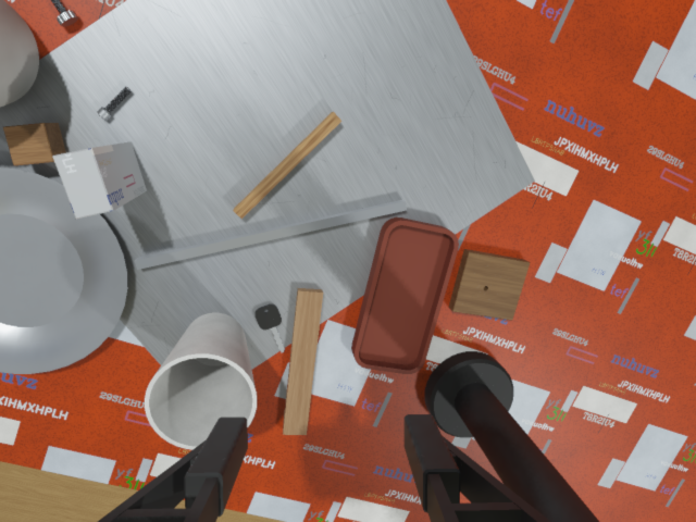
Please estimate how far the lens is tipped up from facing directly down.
18 deg.
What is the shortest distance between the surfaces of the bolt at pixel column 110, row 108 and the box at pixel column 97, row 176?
1.9 cm.
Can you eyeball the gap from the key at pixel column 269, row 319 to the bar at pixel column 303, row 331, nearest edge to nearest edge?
0.7 cm.
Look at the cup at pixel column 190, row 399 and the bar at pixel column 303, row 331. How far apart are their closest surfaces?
4.2 cm.
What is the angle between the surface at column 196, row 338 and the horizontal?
84 deg.
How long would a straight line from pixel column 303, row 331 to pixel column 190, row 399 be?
11.4 cm.
